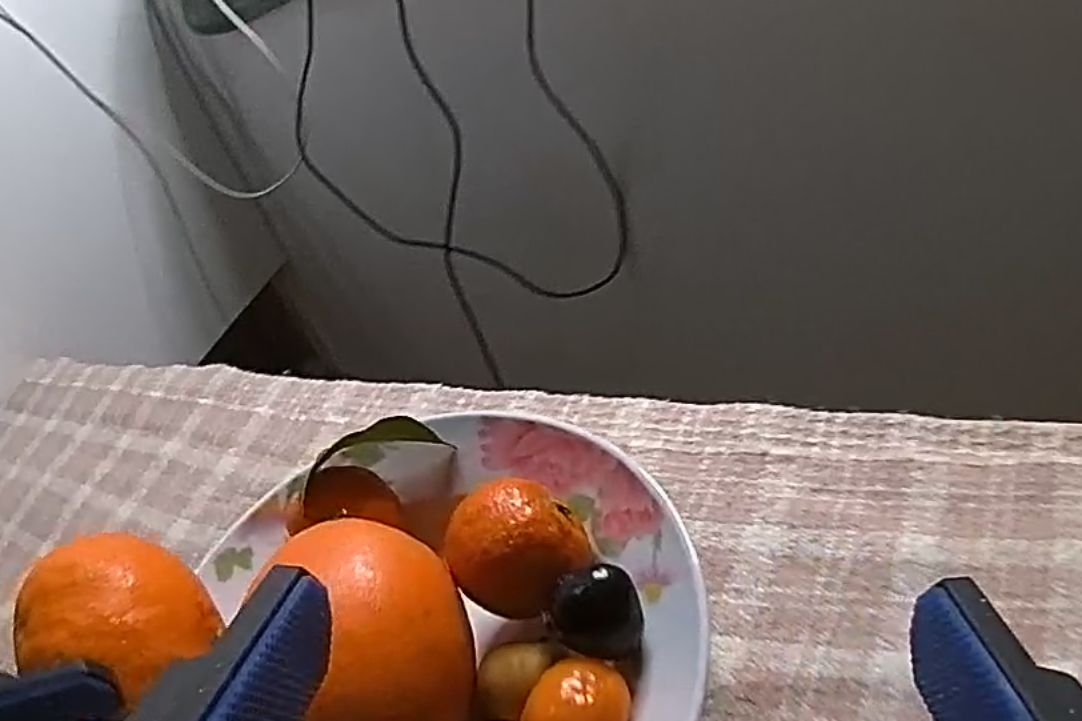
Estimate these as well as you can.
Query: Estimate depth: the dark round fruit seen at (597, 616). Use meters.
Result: 0.188
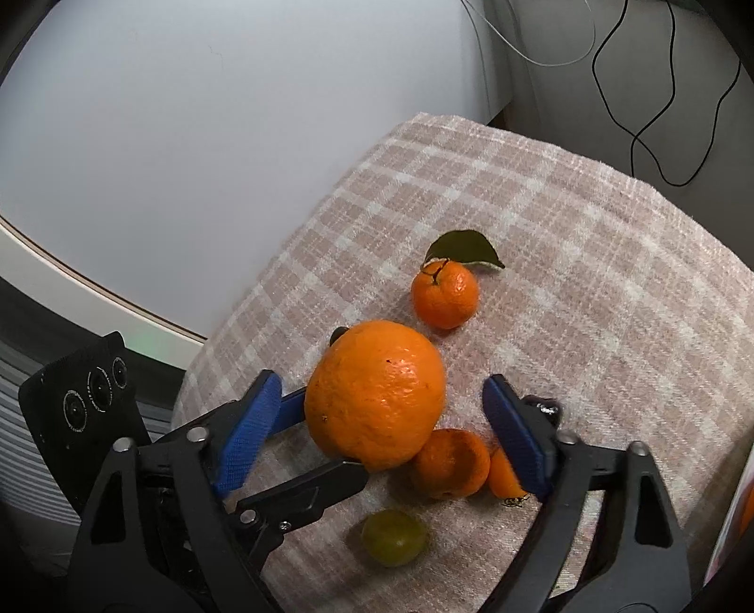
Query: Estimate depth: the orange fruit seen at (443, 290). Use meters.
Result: 0.145
